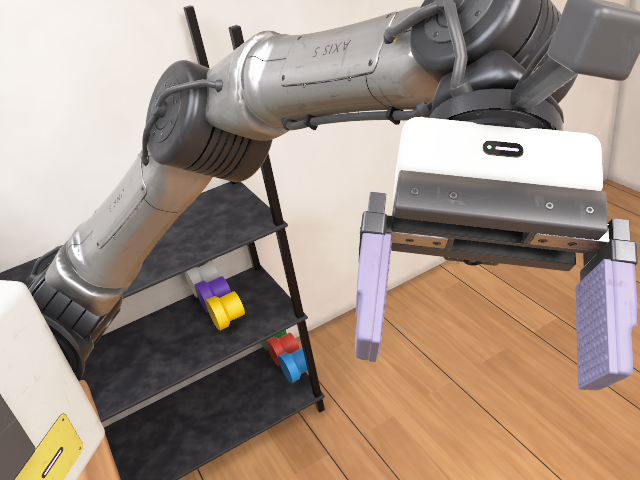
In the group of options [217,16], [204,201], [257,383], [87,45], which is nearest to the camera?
[87,45]

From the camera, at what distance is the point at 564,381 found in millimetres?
2122

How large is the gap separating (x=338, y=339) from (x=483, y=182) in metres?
2.215

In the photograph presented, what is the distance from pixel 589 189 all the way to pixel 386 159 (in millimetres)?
2070

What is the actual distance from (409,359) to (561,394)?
0.540 meters

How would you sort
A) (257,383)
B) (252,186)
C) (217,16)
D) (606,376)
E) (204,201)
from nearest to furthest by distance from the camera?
1. (606,376)
2. (217,16)
3. (204,201)
4. (252,186)
5. (257,383)

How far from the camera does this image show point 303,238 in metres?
2.295

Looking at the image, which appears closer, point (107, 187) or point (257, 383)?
point (107, 187)

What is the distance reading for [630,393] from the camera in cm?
204.2

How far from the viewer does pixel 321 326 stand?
99.81 inches

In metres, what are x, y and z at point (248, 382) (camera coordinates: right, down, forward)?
(-0.260, 0.518, 2.232)

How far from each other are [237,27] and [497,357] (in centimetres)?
150.6

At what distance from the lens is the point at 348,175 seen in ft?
7.451

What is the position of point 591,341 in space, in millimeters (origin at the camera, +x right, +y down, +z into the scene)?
(123, 46, 279)

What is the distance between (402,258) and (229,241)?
1103mm

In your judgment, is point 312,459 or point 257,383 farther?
point 257,383

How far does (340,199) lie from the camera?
7.552 ft

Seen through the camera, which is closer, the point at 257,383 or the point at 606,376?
the point at 606,376

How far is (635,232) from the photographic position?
2.729 metres

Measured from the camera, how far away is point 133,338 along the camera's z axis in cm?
195.8

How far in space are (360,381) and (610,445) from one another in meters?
0.840

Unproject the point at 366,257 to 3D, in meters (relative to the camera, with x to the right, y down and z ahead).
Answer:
(0.021, 0.008, 0.278)

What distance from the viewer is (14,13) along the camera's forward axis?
1.520 m
